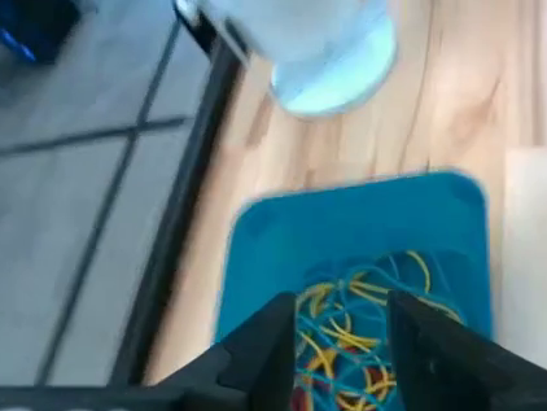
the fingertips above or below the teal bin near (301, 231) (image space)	below
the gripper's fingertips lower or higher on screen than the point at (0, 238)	lower
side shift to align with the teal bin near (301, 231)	1.3cm left
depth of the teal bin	24.1cm
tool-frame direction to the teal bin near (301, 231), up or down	down
